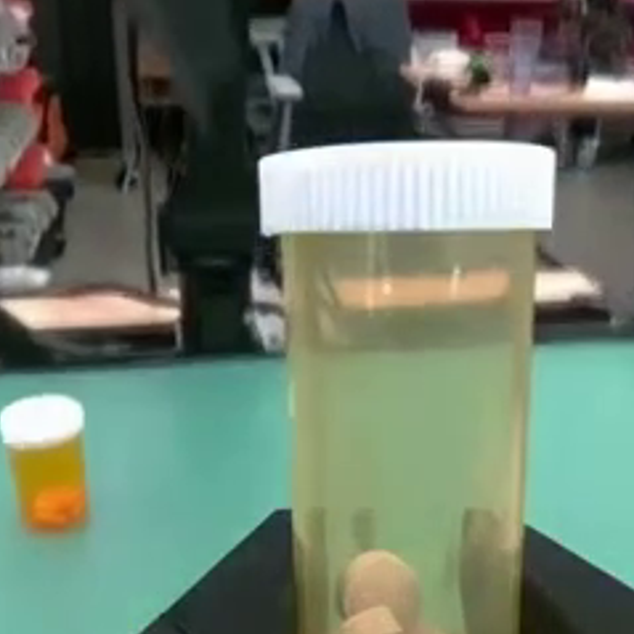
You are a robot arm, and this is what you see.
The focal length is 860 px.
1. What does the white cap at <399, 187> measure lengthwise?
0.025 m.
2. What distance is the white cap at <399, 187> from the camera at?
0.068 m.
